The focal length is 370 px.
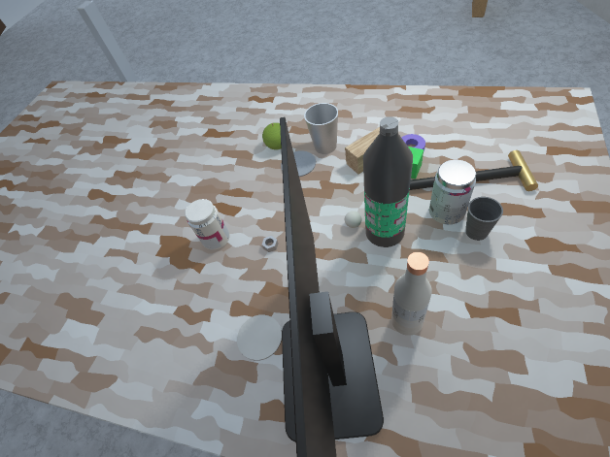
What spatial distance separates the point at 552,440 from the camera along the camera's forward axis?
587 millimetres

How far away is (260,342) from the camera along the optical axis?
29.36 inches

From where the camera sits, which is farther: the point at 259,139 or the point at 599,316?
the point at 259,139

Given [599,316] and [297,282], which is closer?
[297,282]

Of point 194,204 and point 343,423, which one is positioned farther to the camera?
point 194,204

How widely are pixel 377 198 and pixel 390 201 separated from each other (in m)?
0.026

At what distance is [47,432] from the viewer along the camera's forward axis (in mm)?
1598

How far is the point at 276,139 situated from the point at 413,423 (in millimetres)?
742

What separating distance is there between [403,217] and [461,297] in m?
0.194

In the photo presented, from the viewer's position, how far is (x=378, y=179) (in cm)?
66.1

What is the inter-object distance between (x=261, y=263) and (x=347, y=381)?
322mm

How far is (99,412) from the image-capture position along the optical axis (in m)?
0.718

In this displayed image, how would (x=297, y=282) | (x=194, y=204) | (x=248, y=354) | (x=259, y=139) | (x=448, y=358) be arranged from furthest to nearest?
(x=259, y=139) → (x=194, y=204) → (x=248, y=354) → (x=448, y=358) → (x=297, y=282)

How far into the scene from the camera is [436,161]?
0.958 meters

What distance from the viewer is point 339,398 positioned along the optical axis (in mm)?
660

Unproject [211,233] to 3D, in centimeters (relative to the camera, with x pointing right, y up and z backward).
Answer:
(-21.2, -1.1, -84.4)

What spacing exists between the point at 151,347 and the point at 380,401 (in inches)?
18.64

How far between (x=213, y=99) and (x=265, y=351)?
0.900m

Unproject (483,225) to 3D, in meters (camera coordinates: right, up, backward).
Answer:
(0.359, 0.006, -0.753)

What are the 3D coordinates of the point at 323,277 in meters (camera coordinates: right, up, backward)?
(0.041, -0.108, -0.813)

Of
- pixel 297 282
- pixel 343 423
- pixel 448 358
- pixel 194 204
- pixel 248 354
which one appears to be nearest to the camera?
pixel 297 282

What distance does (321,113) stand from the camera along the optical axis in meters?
1.005

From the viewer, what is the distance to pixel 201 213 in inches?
32.14
